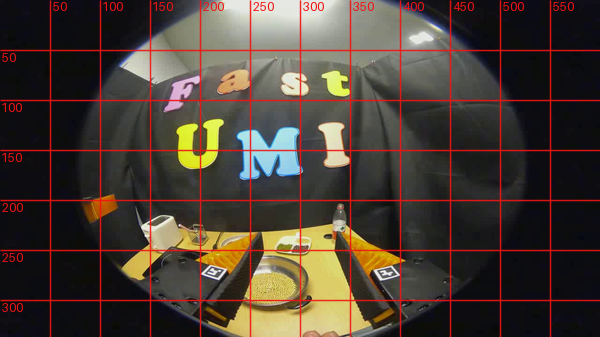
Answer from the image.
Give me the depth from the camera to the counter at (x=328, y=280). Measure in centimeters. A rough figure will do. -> 38
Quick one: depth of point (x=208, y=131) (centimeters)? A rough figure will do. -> 71
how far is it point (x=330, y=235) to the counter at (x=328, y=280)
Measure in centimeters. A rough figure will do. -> 36
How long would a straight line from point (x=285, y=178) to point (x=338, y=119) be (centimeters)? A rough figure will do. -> 53
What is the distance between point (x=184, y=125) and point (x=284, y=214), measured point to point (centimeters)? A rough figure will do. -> 88
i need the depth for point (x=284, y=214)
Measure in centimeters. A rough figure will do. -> 85
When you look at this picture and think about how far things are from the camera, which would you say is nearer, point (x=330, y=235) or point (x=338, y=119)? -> point (x=330, y=235)
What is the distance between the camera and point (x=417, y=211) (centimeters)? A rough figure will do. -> 59
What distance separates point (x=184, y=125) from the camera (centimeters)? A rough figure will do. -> 66
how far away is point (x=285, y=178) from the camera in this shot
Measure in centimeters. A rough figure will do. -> 84
